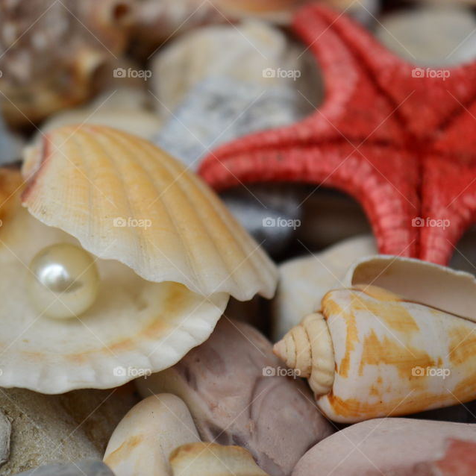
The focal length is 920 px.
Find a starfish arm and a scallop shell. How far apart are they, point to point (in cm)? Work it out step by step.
Starfish arm: at (342, 175), depth ~ 12.5 cm
Scallop shell: at (24, 339), depth ~ 10.9 cm
Difference in the image plane ~ 4.6 cm
Depth difference = 12.5 - 10.9 = 1.6 cm
Total distance = sqrt(difference in the image plane**2 + depth difference**2) = sqrt(4.6**2 + 1.6**2) = 4.9 cm
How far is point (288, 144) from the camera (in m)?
0.13
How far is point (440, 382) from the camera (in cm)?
10.3
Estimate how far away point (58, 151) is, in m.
0.11
